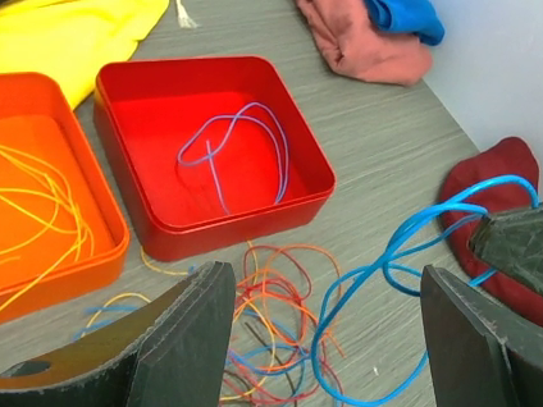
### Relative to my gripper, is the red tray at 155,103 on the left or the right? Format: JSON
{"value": "left"}

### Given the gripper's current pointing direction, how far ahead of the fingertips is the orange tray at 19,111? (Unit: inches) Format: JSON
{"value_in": 10.9}

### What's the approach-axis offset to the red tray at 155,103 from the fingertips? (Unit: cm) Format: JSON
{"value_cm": 34.5}

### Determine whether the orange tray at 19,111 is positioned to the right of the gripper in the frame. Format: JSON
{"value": false}

